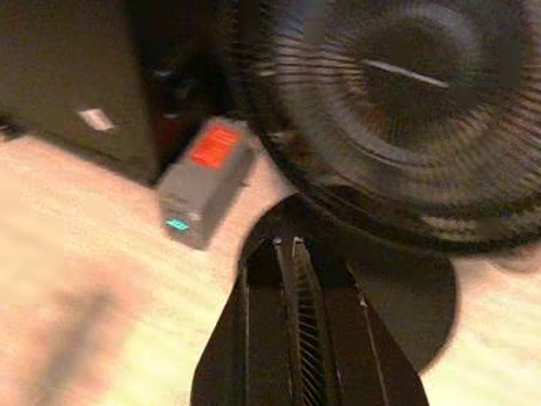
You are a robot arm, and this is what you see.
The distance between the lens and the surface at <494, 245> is 18.1 inches.
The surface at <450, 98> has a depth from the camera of 17.5 inches.
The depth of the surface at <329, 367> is 2.9 inches.
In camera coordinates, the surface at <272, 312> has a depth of 3.1 inches.
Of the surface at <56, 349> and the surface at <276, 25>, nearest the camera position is the surface at <276, 25>.
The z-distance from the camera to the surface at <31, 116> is 32.5 inches.
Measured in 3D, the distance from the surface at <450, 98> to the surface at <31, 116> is 25.1 inches.
